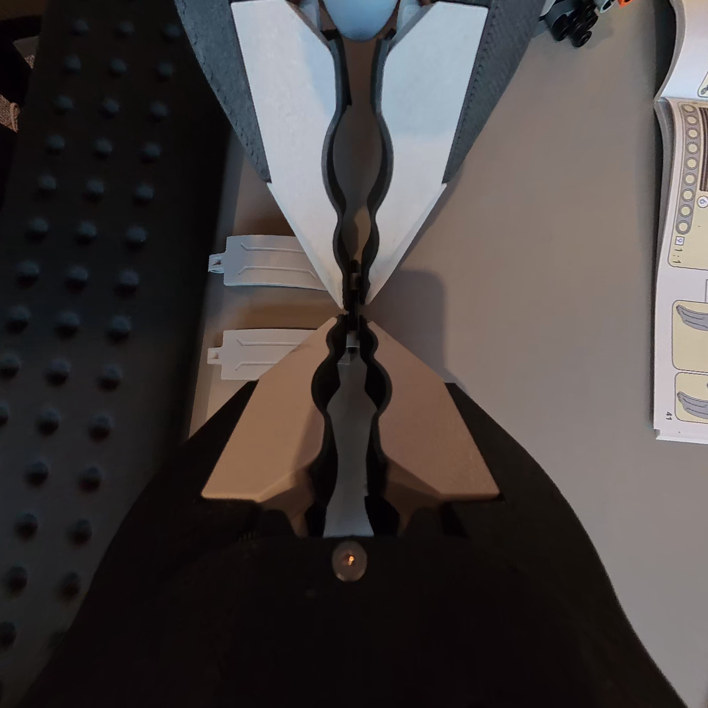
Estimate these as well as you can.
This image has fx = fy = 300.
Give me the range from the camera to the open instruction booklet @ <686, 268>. roughly 155 millimetres
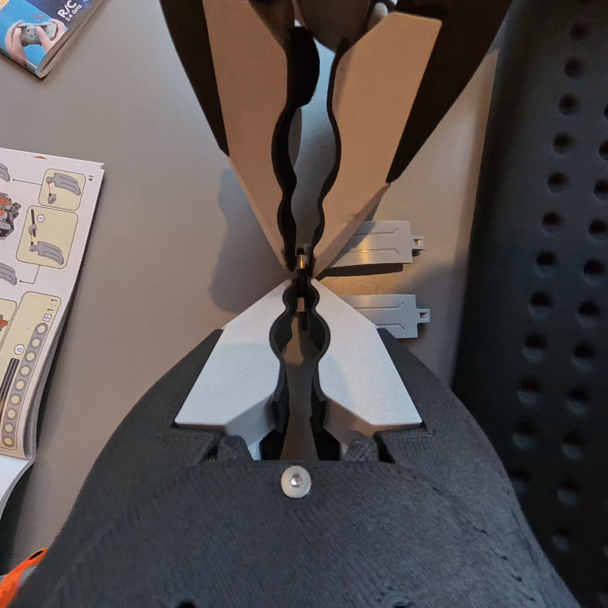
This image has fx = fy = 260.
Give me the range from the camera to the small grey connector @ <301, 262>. roughly 137 millimetres
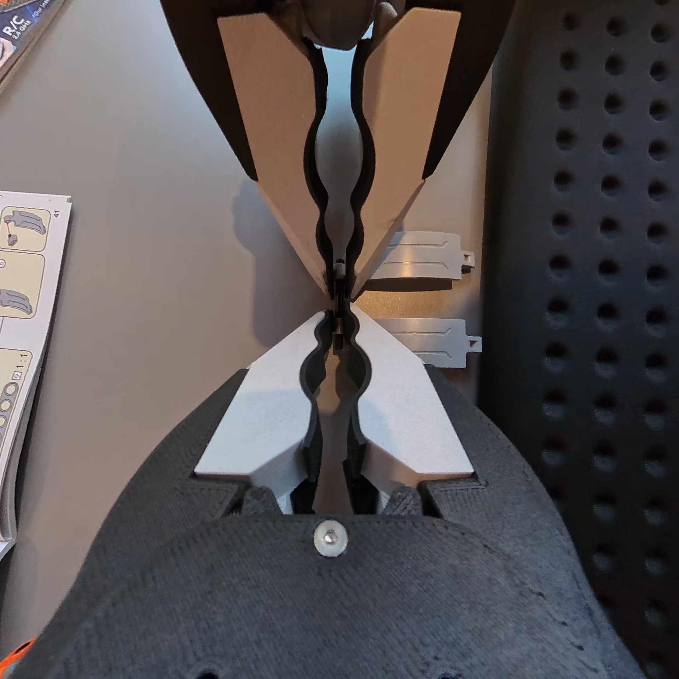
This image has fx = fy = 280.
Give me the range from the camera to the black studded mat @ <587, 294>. roughly 138 millimetres
